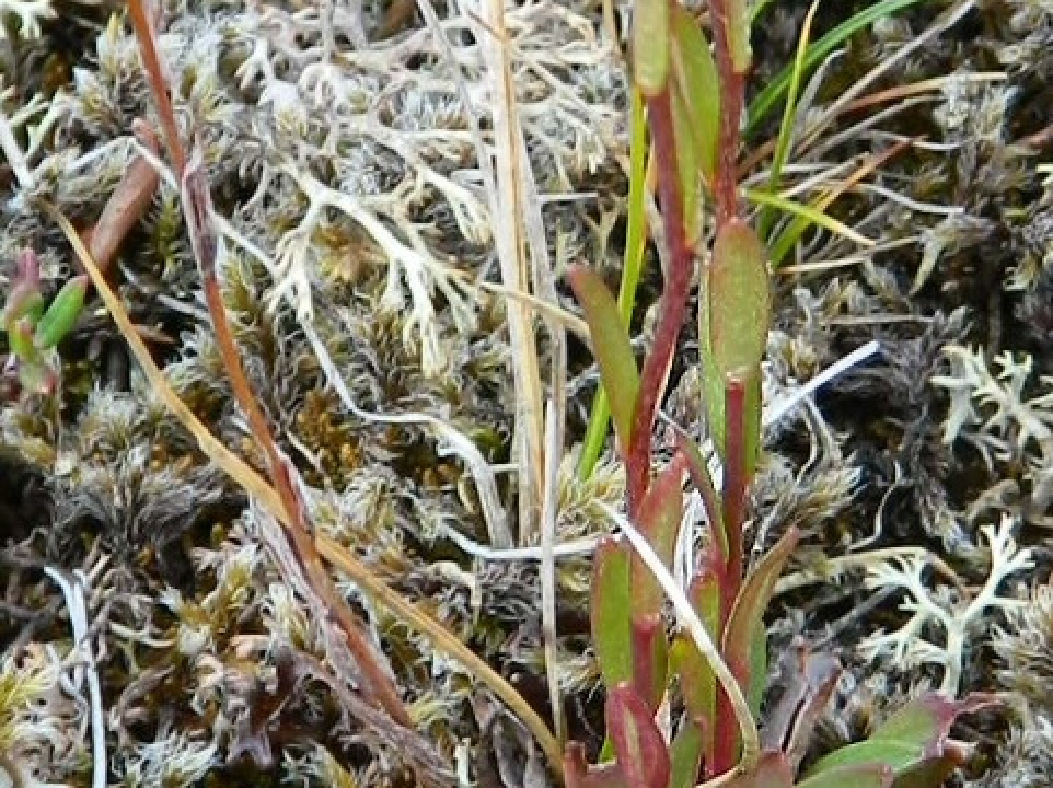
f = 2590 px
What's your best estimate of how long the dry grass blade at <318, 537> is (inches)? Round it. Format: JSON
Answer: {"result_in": 2}
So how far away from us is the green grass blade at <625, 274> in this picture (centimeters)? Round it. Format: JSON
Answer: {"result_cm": 19}
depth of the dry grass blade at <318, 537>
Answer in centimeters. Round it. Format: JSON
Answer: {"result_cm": 17}
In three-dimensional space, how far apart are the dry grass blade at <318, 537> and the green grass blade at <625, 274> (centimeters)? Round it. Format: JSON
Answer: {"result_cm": 3}
